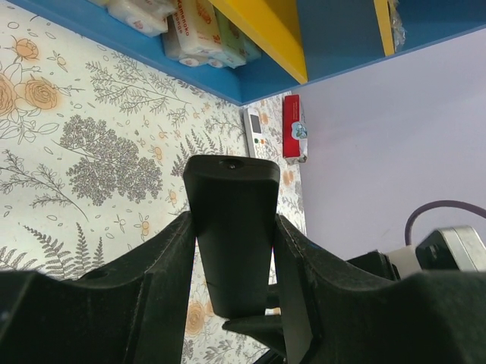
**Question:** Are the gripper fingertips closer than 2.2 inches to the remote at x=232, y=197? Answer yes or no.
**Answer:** yes

